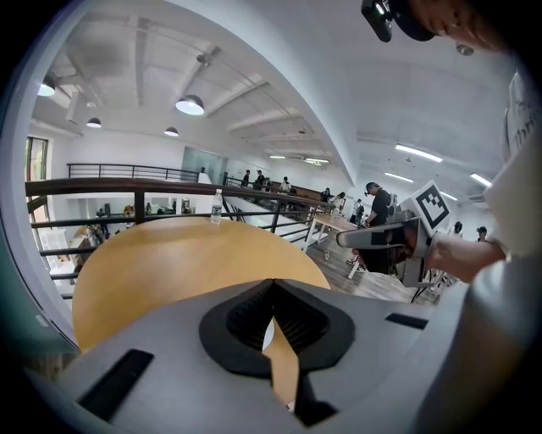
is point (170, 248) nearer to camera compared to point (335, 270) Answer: yes
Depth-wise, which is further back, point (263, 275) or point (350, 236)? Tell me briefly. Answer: Seen from the camera, of point (263, 275) and point (350, 236) the further one is point (263, 275).
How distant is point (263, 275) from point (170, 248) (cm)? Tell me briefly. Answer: The Euclidean distance from point (170, 248) to point (263, 275) measures 42.3 centimeters.
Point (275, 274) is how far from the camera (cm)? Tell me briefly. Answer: The distance from the camera to point (275, 274) is 51.2 centimeters.
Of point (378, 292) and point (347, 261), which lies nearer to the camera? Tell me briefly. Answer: Between point (378, 292) and point (347, 261), the one closer to the camera is point (378, 292).
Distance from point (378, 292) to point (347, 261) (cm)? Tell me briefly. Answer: Going straight from point (347, 261) to point (378, 292) covers 90.0 centimeters.
